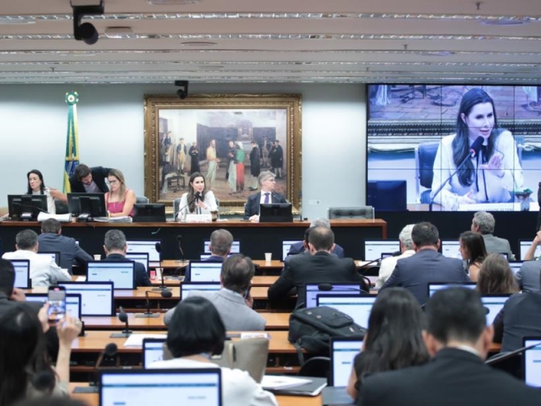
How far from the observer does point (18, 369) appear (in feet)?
9.41

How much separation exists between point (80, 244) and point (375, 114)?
680cm

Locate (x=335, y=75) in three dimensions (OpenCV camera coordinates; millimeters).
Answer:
(1178, -2292, 14553)

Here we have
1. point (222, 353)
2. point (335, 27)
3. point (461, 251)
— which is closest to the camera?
point (222, 353)

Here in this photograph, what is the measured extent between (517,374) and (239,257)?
187cm

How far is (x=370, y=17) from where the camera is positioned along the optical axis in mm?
9373

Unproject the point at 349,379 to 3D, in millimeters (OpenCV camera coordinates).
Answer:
(333, 742, 3394)

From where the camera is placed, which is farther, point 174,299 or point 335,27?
point 335,27

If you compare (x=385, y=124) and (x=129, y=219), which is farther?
(x=385, y=124)

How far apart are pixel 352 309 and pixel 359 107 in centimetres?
1116

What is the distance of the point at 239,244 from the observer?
32.8 feet

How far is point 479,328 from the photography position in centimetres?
252

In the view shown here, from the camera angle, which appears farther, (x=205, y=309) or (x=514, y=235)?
(x=514, y=235)

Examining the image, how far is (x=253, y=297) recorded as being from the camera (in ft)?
23.5

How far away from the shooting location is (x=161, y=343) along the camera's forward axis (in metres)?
4.05

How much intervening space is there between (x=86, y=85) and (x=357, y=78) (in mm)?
5399

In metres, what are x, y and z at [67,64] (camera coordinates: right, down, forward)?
(-3.33, -2.27, 13.19)

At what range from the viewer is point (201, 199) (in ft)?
38.1

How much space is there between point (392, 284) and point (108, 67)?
8.50 metres

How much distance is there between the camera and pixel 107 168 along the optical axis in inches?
615

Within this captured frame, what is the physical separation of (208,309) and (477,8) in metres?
6.69

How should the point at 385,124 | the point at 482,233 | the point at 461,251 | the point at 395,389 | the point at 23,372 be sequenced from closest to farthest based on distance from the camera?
the point at 395,389, the point at 23,372, the point at 461,251, the point at 482,233, the point at 385,124

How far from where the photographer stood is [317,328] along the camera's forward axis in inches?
195
